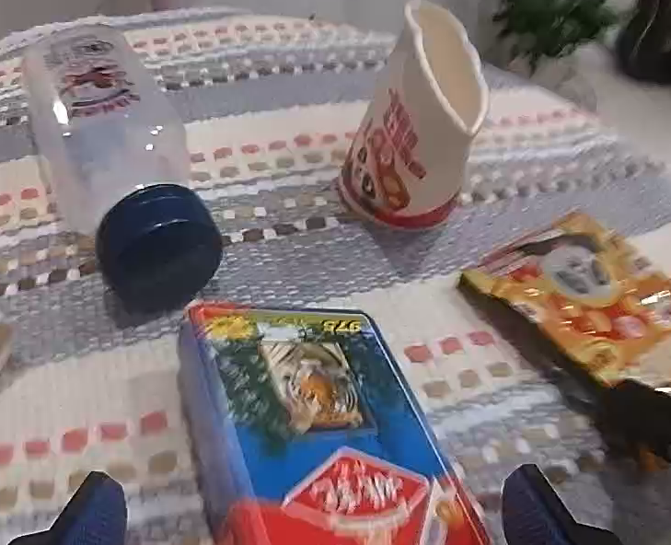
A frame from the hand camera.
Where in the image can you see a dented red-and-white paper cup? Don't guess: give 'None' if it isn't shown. x=413, y=126
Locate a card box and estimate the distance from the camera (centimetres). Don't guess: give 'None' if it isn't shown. x=326, y=458, 12.3 cm
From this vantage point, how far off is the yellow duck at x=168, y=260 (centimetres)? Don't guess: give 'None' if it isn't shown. None
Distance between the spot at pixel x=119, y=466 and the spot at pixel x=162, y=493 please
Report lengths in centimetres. 1.6
